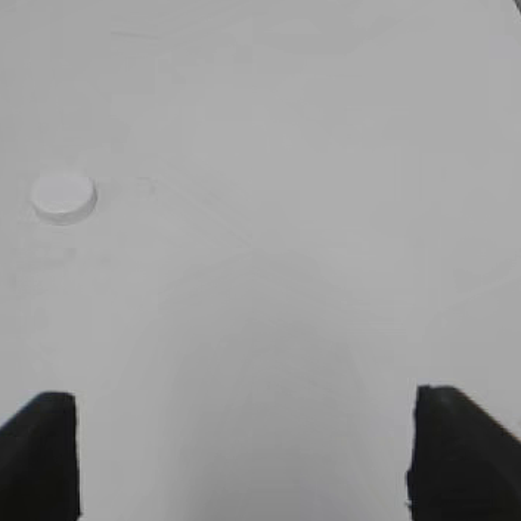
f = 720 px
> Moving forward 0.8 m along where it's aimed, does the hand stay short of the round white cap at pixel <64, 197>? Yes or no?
No.
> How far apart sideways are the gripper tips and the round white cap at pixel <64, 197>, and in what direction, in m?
For the round white cap at pixel <64, 197>: 0.105 m left.
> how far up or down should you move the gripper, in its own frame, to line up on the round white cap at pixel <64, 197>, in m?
The up/down offset of the round white cap at pixel <64, 197> from the tool axis, in the gripper frame, is 0.056 m down.
